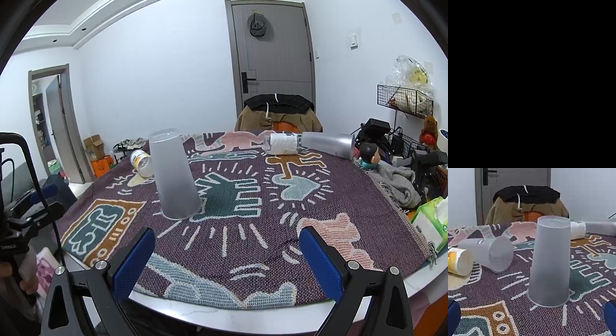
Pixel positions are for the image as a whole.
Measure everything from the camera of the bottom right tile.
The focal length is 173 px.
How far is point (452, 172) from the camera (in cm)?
150.8
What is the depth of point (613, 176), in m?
1.089
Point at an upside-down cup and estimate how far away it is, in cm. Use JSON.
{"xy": [551, 263], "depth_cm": 27.5}
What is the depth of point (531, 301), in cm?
31.1
